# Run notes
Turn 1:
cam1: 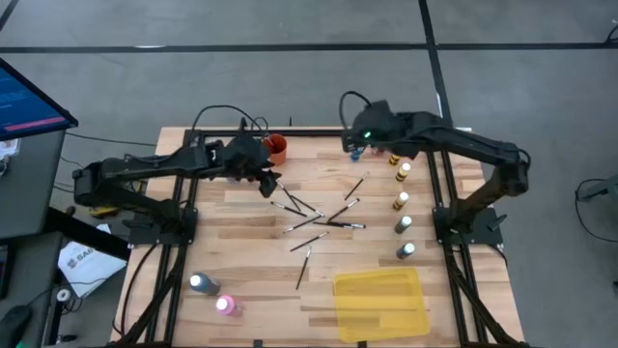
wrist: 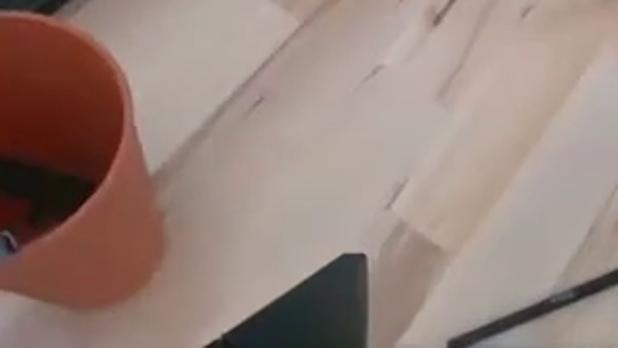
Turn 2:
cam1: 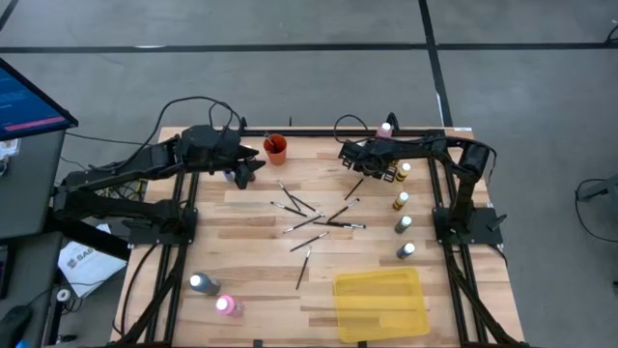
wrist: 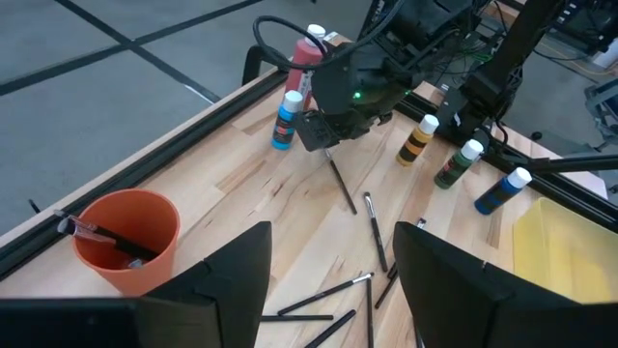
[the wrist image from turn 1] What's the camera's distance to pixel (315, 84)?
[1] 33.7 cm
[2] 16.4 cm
1
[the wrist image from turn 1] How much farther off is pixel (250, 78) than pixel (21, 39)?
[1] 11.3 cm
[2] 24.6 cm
1
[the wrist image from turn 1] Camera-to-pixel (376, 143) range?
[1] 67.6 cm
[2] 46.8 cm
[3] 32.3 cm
3
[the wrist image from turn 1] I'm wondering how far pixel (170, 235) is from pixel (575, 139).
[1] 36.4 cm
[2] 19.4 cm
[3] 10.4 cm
2
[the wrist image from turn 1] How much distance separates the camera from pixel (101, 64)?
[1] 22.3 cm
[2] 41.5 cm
1
